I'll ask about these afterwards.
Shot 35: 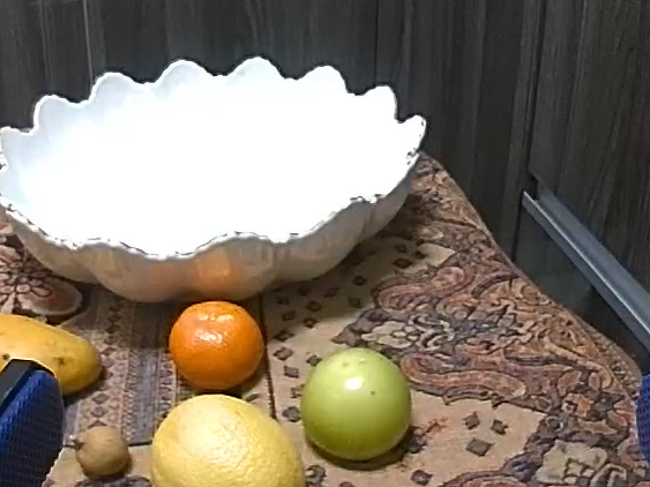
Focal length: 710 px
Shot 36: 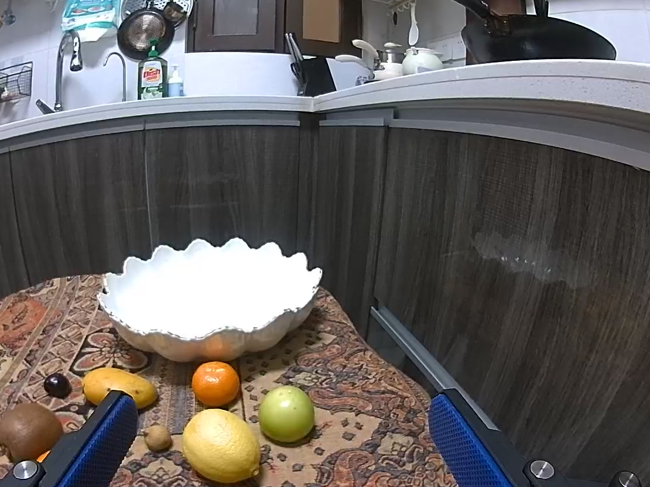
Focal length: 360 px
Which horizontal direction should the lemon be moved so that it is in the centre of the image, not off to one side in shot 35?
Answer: right
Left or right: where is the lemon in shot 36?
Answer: left
